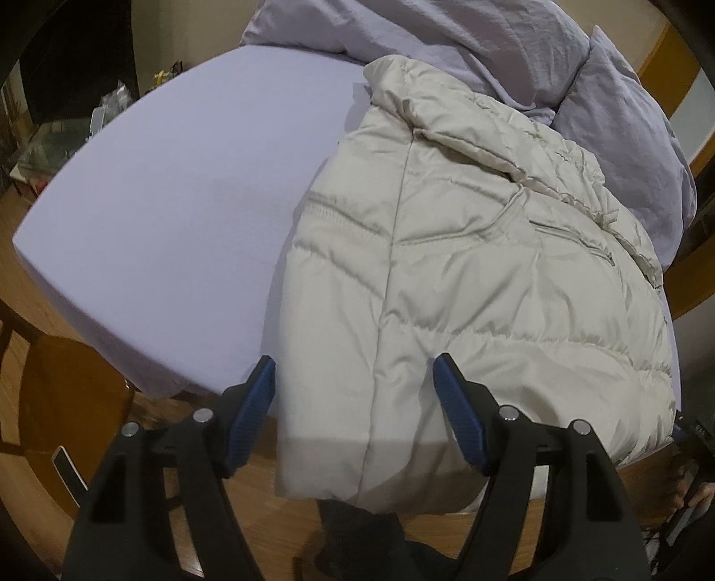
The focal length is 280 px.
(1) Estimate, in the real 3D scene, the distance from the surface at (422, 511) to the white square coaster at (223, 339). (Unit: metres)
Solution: I'd need a view that shows the white square coaster, and this one doesn't.
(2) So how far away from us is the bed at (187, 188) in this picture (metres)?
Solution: Looks like 0.157 m.
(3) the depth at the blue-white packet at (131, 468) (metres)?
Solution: I can't tell, because I don't see any blue-white packet.
